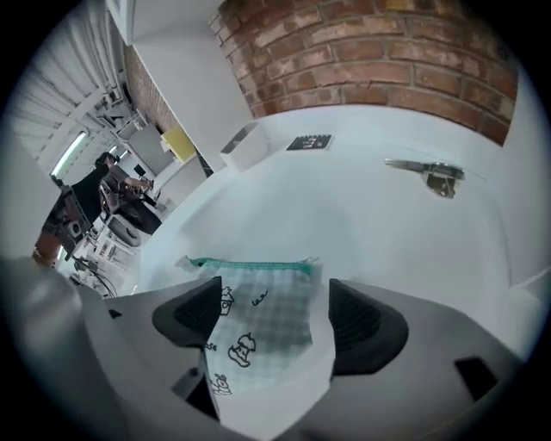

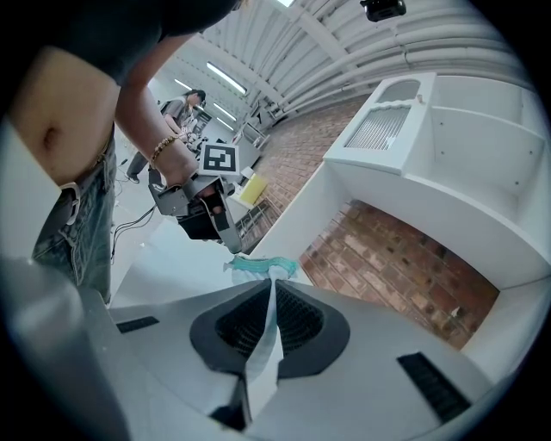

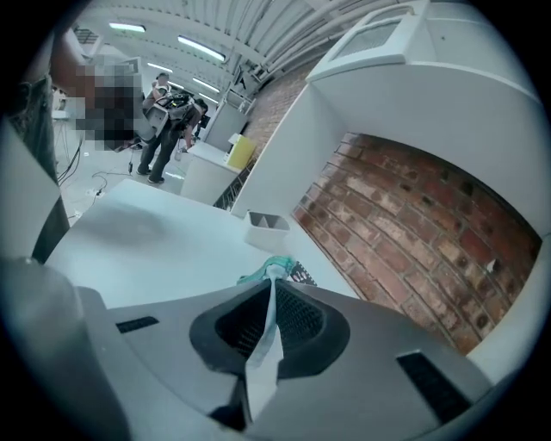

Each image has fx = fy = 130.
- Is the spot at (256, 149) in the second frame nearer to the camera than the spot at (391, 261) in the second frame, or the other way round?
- the spot at (391, 261) in the second frame
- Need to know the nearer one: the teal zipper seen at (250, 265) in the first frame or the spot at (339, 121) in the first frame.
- the teal zipper seen at (250, 265) in the first frame
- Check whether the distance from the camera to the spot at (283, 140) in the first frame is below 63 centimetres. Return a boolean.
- true
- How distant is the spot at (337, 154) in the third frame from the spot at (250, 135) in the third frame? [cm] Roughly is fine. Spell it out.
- one hundred sixty-six centimetres
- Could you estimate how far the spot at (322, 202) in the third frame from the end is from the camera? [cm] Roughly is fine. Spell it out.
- eighteen centimetres
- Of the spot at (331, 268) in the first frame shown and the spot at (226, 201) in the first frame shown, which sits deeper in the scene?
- the spot at (226, 201) in the first frame shown
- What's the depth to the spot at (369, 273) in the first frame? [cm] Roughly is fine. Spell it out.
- ten centimetres
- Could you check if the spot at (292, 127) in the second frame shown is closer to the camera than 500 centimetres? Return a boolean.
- true
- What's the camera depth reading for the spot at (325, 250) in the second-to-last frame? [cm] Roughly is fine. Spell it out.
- sixty-three centimetres
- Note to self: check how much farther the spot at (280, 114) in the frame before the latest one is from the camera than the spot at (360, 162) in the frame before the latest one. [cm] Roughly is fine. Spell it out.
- two hundred twenty-five centimetres
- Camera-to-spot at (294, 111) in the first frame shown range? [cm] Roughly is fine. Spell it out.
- thirty-one centimetres
